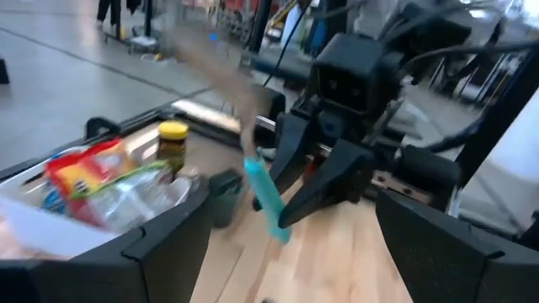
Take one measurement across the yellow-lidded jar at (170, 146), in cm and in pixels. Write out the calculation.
Physical size ≈ 4.4 cm
Opposite edges: (158, 145), (184, 149)
Apparent size = √((184 - 158)² + (149 - 145)²) = 26 px
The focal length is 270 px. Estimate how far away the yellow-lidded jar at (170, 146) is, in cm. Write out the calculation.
Depth = focal length × physical size / apparent size = 270 × 4.4 / 26 = 45.7 cm
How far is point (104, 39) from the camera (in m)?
4.385
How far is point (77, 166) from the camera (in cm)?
33.3
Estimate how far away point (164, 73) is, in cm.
389.7
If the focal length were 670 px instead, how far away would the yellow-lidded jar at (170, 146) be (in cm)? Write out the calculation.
Depth = focal length × physical size / apparent size = 670 × 4.4 / 26 = 113.4 cm
